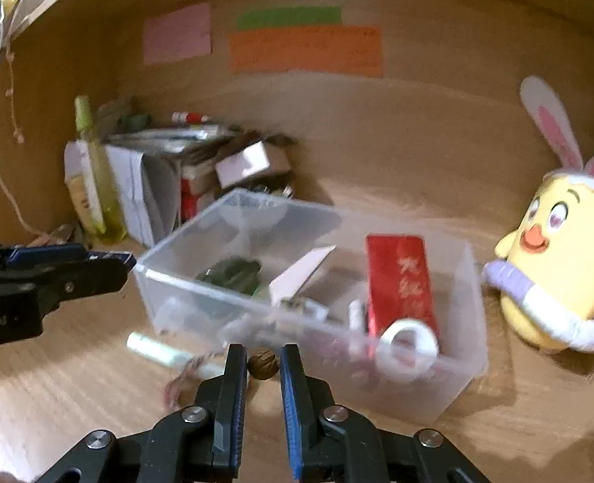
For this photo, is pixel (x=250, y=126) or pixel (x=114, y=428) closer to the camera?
Looks like pixel (x=114, y=428).

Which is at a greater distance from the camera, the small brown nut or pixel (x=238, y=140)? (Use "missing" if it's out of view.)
Probably pixel (x=238, y=140).

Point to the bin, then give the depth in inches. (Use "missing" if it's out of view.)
(x=455, y=376), 6.0 inches

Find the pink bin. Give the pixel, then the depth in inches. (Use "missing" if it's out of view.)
missing

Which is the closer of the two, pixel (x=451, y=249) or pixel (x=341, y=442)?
pixel (x=341, y=442)

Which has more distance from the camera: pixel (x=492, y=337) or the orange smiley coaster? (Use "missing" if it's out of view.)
missing

